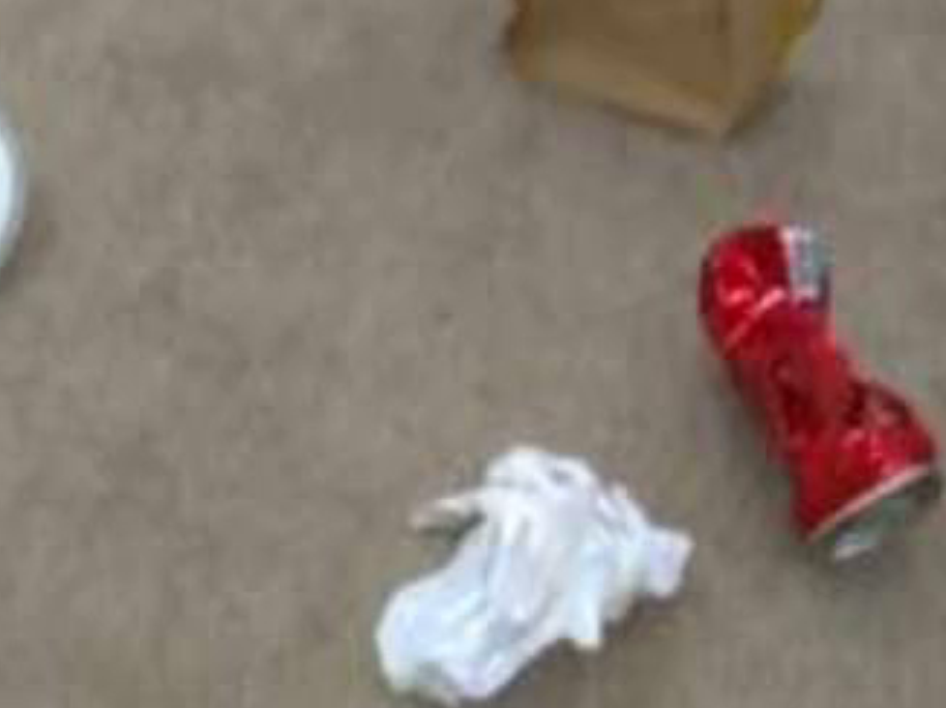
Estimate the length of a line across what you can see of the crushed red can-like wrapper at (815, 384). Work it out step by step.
Actual span ≈ 12.0 cm
Edge pixels: (737, 228), (877, 508)
Apparent span = √((877 - 737)² + (508 - 228)²) = 313 px
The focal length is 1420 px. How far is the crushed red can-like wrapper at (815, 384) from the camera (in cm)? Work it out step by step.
Depth = focal length × actual span / apparent span = 1420 × 12.0 / 313 = 54.4 cm
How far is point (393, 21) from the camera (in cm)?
84.2
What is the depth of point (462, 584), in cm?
51.5
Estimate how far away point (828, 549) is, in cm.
54.5
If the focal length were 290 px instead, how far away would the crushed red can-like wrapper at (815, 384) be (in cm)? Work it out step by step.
Depth = focal length × actual span / apparent span = 290 × 12.0 / 313 = 11.1 cm
